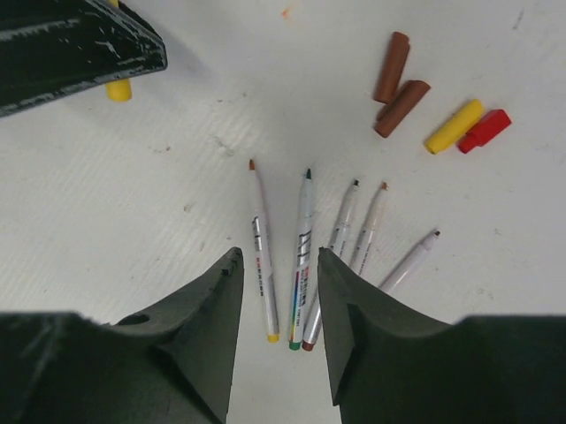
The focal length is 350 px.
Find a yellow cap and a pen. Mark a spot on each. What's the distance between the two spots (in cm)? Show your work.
Yellow cap: pixel (469, 117), depth ~ 22.2 cm
Pen: pixel (260, 218), depth ~ 24.4 cm
Gap in the image plane ~ 15.2 cm
Depth gap = 24.4 - 22.2 = 2.2 cm
Straight-line distance = sqrt(gap in the image plane**2 + depth gap**2) = sqrt(15.2**2 + 2.2**2) = 15.4 cm
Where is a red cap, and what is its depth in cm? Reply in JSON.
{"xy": [496, 121], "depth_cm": 22.2}
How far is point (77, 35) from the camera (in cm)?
12.7
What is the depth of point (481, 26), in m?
0.221
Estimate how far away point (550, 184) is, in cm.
24.3
